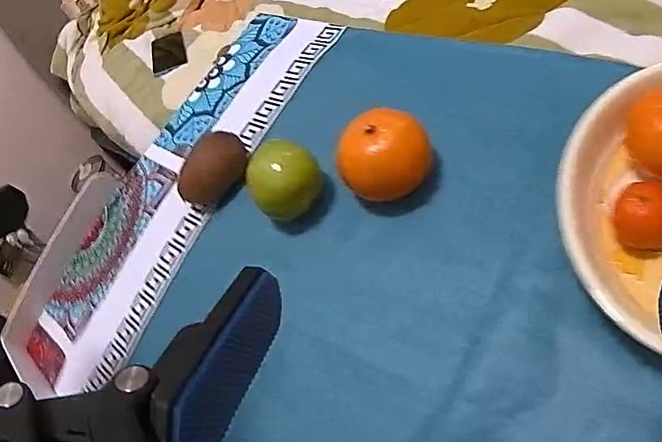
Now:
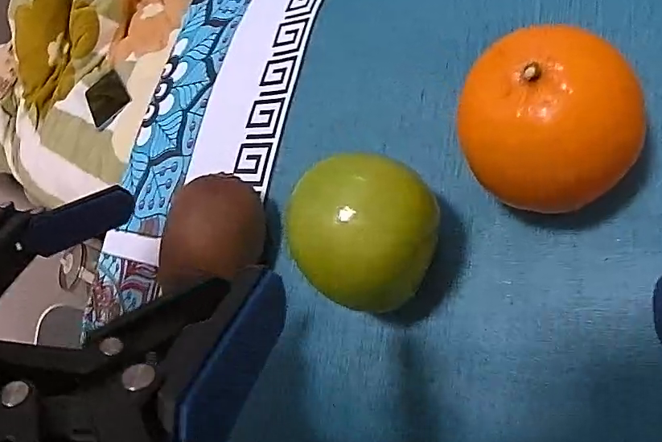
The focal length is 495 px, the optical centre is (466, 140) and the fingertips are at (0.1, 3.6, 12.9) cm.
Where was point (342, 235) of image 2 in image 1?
[269, 174]
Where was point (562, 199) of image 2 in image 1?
[372, 195]
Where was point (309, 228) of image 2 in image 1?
[257, 167]
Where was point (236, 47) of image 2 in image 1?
[266, 64]
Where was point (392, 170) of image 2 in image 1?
[304, 155]
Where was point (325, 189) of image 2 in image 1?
[270, 153]
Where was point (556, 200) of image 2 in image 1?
[368, 194]
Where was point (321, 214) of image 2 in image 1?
[264, 163]
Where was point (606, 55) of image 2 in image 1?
[416, 133]
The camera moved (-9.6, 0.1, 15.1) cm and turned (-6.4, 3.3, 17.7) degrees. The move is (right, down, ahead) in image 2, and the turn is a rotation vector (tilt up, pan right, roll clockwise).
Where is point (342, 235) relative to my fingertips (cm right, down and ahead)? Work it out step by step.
Match in image 1: (269, 174)
Lens distortion: too large to triangulate
Estimated depth ≈ 13.9 cm
Right of the camera ≈ -3.6 cm
Down from the camera ≈ 2.8 cm
From the fingertips = (right, down, depth) - fingertips = (-3.6, 2.8, 13.9) - (0.1, 3.6, 12.9) = (-3.7, -0.8, 1.0) cm
Would closing now pinch that exact spot? maybe
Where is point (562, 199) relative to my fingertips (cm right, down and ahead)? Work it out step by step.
Match in image 1: (372, 195)
Lens distortion: small
Without the rotation = (372, 195) rotated by (6.4, -3.3, -17.7) degrees = (356, 171)
Parallax in x = 356 - 562 = -206 px
Pixels from centre = 356 - 466 = -110 px
Depth = (focal length · move right - pixels from centre · move ahead) / parallax = (495 · (-9.6) - (-110) · 15.1) / (-206) = (-4752 - (-1661)) / (-206) = -3091 / (-206) = 15.0 cm
Right of the camera = (x - centre x) · depth / focal length = (562 - 466) · 15.0 / 495 = 2.9 cm
Down from the camera = (y - centre y) · depth / focal length = (199 - 140) · 15.0 / 495 = 1.8 cm
From the fingertips = (right, down, depth) - fingertips = (2.9, 1.8, 15.0) - (0.1, 3.6, 12.9) = (2.8, -1.8, 2.1) cm
Would closing now pinch that exact spot? no
